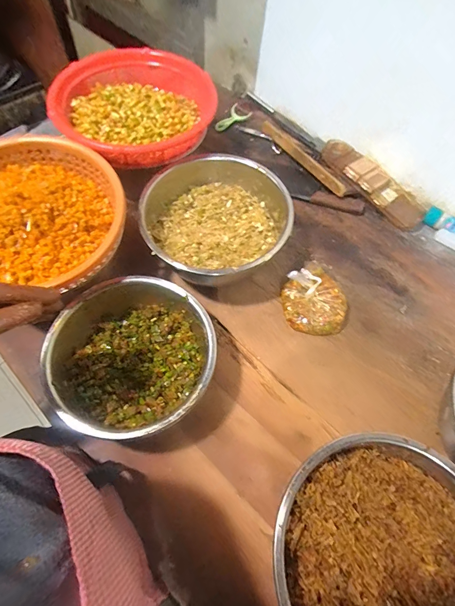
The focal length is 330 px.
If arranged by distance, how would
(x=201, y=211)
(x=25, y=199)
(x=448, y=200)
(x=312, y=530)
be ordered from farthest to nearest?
(x=448, y=200), (x=201, y=211), (x=25, y=199), (x=312, y=530)

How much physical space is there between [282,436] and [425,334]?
35.4 cm

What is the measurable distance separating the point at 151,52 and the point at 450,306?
0.827 metres

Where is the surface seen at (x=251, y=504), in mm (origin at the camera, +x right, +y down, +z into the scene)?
(36, 305, 497)

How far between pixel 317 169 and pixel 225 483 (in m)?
0.686

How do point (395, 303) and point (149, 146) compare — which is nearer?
point (149, 146)

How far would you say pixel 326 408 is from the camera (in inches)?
22.09

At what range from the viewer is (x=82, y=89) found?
0.681 meters

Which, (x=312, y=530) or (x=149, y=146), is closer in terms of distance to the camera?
(x=312, y=530)

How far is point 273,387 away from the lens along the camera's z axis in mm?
580

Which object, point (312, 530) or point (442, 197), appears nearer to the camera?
point (312, 530)

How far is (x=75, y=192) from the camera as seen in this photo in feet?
1.874

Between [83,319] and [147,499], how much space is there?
30.0 cm

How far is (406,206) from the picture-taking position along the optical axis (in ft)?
2.503

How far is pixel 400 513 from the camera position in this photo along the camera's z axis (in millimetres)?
432

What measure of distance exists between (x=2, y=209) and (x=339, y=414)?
2.099 ft

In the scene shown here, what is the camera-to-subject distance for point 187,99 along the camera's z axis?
70.3cm

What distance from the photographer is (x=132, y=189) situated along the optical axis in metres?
0.683

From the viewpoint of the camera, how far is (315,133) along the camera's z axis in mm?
864

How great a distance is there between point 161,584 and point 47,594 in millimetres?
328

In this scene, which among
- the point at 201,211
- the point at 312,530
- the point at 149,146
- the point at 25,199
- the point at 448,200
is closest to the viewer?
the point at 312,530

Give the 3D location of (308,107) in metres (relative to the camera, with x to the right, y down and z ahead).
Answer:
(0.211, -0.513, 0.863)

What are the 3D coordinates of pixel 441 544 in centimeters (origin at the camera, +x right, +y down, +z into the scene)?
(25.6, 28.8, 39.3)
